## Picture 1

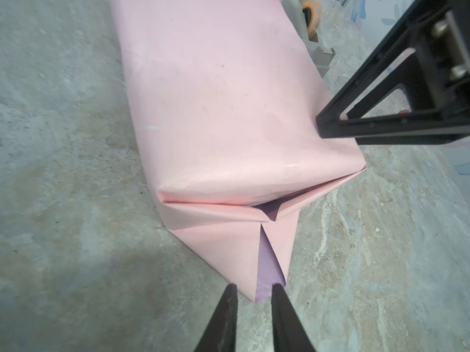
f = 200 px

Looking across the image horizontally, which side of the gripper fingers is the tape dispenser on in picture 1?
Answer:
right
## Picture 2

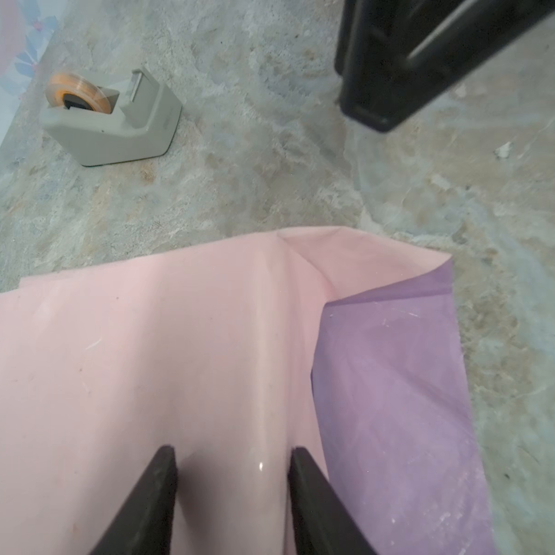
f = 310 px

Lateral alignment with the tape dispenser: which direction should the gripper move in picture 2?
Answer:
left
